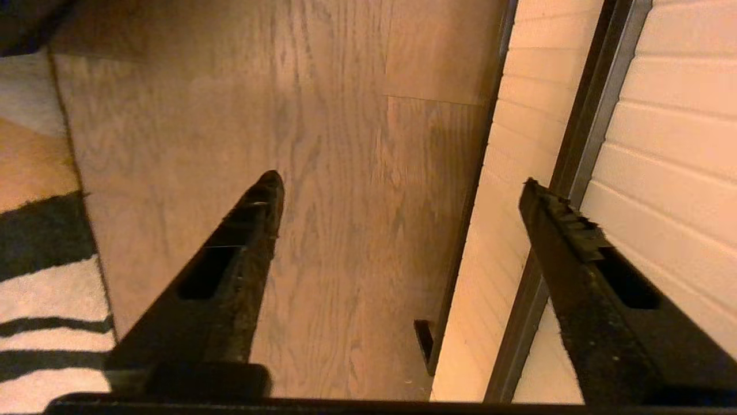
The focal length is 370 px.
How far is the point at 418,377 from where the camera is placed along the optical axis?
633 millimetres

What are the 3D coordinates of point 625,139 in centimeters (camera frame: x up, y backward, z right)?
(3.2, -18.1, 12.7)

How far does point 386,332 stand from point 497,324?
0.967 ft

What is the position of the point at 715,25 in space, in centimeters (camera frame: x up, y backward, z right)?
(6.9, -14.1, 13.4)

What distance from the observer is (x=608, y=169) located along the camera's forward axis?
0.625 ft

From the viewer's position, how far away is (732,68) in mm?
135

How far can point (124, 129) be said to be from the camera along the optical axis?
421 mm

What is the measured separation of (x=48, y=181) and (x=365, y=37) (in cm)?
40.5

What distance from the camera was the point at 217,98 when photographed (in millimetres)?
422

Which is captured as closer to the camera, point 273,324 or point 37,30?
point 37,30

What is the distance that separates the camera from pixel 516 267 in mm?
293

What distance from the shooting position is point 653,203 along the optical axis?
0.536 feet

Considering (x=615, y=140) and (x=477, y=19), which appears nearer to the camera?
(x=615, y=140)

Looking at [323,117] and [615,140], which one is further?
[323,117]

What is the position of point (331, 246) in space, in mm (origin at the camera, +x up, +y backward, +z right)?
(-59, -514, -51)

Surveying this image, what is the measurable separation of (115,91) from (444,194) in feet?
1.351

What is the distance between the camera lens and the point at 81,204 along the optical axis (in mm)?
443

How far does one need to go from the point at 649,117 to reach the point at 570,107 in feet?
0.221

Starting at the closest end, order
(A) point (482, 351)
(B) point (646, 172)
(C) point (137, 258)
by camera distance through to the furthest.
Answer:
(B) point (646, 172) < (A) point (482, 351) < (C) point (137, 258)

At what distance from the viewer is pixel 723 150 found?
137 mm

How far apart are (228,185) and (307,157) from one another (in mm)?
106

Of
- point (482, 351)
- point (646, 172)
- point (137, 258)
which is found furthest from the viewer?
point (137, 258)

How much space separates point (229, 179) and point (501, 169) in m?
0.321
